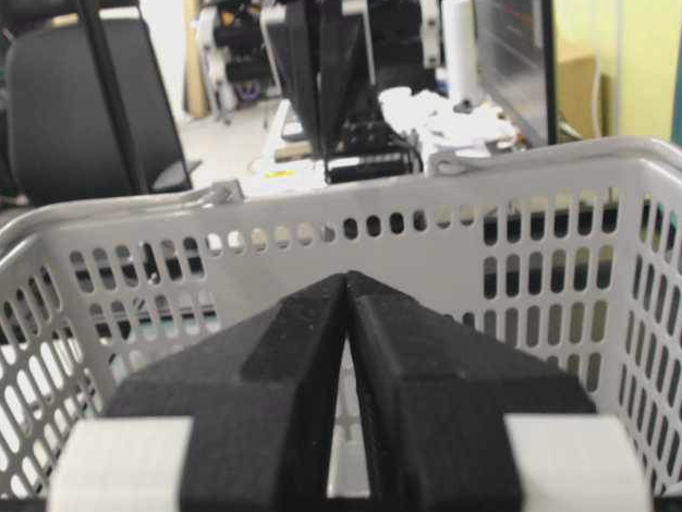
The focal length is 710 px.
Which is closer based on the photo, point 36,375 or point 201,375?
point 201,375

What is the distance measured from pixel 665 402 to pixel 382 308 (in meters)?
0.273

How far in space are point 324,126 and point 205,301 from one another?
119mm

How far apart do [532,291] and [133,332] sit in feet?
0.756

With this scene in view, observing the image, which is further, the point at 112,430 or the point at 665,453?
the point at 665,453

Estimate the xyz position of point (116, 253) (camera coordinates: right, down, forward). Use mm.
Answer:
(-128, -2, 400)

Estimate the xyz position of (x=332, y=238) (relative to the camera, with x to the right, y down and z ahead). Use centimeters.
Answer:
(-0.4, -1.0, 38.1)

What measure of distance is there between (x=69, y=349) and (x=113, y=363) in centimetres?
2.8

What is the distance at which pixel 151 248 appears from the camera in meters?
0.398

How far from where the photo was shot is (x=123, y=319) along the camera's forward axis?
1.354ft

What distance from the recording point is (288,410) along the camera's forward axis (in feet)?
0.257

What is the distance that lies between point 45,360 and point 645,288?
0.311 meters

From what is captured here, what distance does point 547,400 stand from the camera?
8.0 centimetres

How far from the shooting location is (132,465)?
7.5 cm

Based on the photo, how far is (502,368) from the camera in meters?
0.089

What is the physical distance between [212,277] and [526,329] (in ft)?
0.587

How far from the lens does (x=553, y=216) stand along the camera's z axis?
0.375 metres

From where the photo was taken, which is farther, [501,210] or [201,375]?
[501,210]

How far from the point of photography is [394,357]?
0.311 feet

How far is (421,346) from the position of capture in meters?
0.099

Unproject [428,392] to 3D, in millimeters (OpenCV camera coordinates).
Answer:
(10, 16, 82)
